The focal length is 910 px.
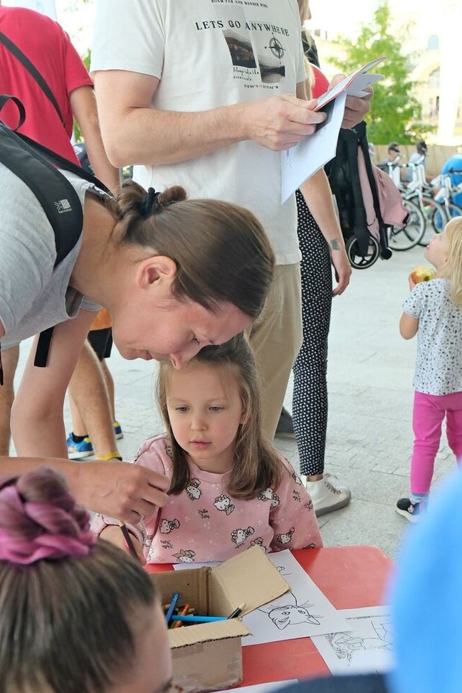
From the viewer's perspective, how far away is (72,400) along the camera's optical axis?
3.36 meters

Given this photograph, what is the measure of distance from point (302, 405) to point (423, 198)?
804 cm

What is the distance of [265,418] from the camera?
2.49m

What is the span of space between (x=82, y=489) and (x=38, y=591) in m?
0.59

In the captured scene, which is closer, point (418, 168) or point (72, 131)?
point (72, 131)

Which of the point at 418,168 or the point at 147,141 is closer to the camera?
the point at 147,141

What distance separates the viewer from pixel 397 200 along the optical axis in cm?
352

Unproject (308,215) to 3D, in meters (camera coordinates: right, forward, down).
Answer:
(0.25, 3.07, -0.43)

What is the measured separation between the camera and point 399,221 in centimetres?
342

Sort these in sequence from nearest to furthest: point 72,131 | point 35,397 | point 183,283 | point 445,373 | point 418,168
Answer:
1. point 183,283
2. point 35,397
3. point 445,373
4. point 72,131
5. point 418,168

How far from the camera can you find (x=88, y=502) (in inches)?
53.6

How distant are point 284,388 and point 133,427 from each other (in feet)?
4.95

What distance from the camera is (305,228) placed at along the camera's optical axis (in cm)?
305

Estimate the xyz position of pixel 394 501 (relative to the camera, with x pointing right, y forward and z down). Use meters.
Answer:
(0.59, 3.26, 0.56)

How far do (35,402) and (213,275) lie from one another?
0.51 meters

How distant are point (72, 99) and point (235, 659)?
8.12ft

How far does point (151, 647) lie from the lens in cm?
83

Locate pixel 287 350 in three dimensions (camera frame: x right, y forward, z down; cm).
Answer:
(15, 253, 1)

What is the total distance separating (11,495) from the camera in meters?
0.82

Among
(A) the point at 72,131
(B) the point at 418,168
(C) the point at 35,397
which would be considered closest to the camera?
(C) the point at 35,397

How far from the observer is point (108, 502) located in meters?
1.37

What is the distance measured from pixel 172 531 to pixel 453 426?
5.09 ft

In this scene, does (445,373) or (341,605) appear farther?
(445,373)
